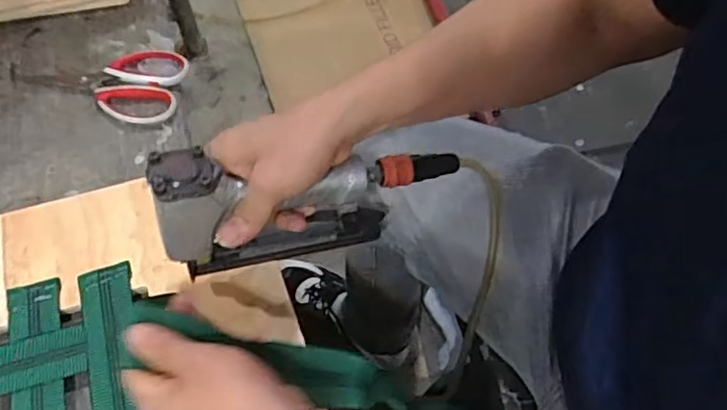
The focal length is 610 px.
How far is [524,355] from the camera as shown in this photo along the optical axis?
1.885 feet

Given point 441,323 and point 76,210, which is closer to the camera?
point 76,210

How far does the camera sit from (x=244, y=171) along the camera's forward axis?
465mm

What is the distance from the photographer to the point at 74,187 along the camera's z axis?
0.639 m

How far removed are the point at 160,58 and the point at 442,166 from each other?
1.218 feet

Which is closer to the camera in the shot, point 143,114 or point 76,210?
point 76,210

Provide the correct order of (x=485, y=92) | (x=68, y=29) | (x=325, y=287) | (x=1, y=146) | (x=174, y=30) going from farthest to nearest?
(x=174, y=30) → (x=325, y=287) → (x=68, y=29) → (x=1, y=146) → (x=485, y=92)

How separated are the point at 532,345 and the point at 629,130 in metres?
0.870

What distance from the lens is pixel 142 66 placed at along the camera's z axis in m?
0.703

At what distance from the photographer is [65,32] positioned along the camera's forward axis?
29.11 inches

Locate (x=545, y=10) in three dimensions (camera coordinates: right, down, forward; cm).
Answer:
(13.1, -14.0, 43.9)

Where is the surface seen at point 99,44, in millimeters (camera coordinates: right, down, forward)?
(-315, -191, 729)

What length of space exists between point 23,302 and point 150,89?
0.263 metres

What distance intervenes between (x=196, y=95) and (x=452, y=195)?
899mm

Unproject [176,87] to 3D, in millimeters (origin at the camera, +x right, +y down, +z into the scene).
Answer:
(-211, -133, 690)

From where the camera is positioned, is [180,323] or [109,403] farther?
[109,403]

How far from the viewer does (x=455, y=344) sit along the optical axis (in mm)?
1050

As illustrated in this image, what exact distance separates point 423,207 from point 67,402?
1.217 ft

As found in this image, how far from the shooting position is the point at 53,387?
1.733 ft

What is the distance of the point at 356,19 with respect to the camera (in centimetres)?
140.5

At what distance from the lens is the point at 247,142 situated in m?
0.459

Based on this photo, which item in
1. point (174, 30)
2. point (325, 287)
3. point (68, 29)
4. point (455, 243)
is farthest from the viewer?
point (174, 30)

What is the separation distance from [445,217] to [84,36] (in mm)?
488
